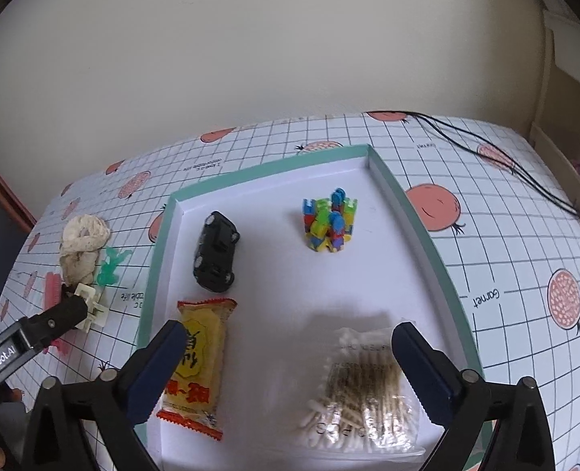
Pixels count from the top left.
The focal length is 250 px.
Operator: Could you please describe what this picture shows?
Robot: A white tray with a grey-green rim sits on a patterned tablecloth, holding a yellow and red packet, a clear plastic bag of brown contents, a black object and a small multicoloured object, with black gripper fingers at the lower edges and a small pile of items to the left.
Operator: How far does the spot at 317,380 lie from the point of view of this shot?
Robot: It's roughly 143 mm from the lens.
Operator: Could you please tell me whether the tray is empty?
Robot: No, the tray has several items in it.
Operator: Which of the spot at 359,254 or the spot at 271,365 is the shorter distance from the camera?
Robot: Should be the spot at 271,365.
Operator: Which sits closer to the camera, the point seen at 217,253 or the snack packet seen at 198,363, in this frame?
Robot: It looks like the snack packet is nearer.
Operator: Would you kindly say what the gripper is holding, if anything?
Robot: Nothing; it is open.
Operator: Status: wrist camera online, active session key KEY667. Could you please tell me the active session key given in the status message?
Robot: The active session key is KEY667.
